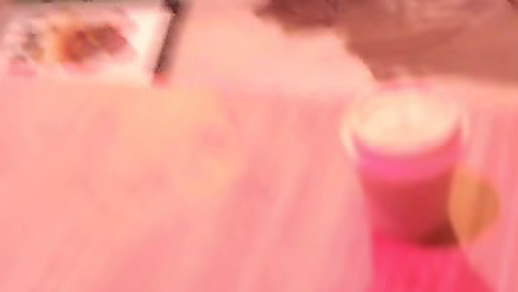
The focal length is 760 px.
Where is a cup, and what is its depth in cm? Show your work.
Location: (403, 138)
Edge pixels: (383, 234), (412, 89)
Size in pixels = sqrt((412 - 383)^2 + (234 - 89)^2) = 148 px
Physical size ≈ 4.5 cm
Depth = focal length * physical size / size in pixels = 760 * 4.5 / 148 = 23.1 cm
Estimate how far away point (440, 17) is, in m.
1.56
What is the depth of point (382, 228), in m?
0.24
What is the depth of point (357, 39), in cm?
154.3
